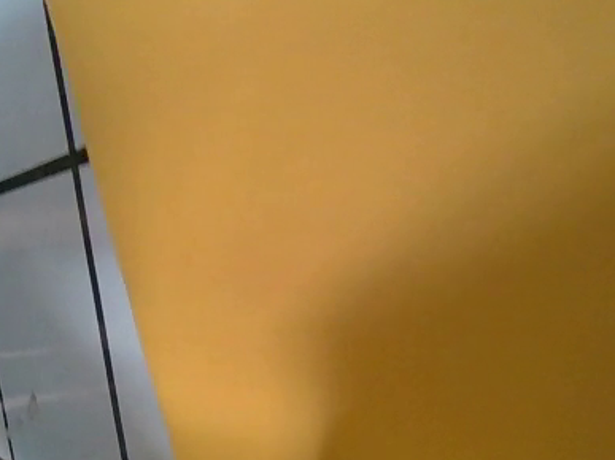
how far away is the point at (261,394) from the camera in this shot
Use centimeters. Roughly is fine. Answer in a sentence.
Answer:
The camera is 10 centimetres from the point at (261,394).
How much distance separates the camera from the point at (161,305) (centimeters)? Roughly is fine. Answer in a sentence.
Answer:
It's 12 centimetres away.
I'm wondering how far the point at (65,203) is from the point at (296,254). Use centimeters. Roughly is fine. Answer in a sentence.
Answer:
That's roughly 9 centimetres.
